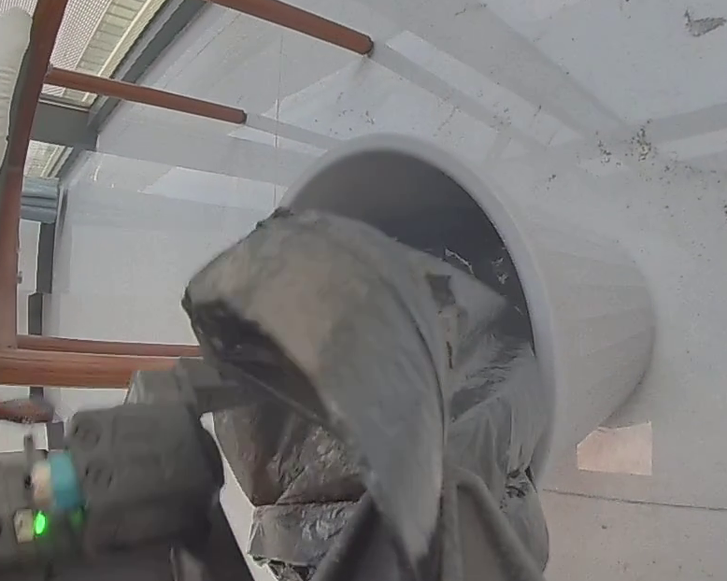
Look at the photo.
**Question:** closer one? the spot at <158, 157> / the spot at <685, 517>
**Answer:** The spot at <685, 517>

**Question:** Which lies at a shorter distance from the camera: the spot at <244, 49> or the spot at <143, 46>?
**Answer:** The spot at <244, 49>

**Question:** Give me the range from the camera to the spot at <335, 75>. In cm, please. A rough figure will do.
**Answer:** 60cm

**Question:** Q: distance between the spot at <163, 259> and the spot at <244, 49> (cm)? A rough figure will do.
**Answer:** 50cm

